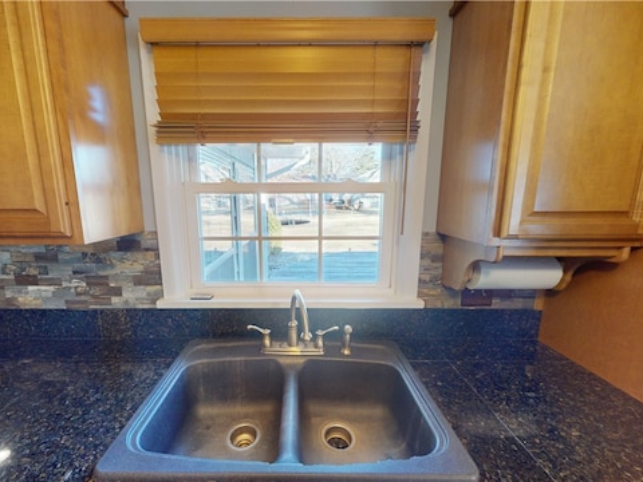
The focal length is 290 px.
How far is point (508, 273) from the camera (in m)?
0.97
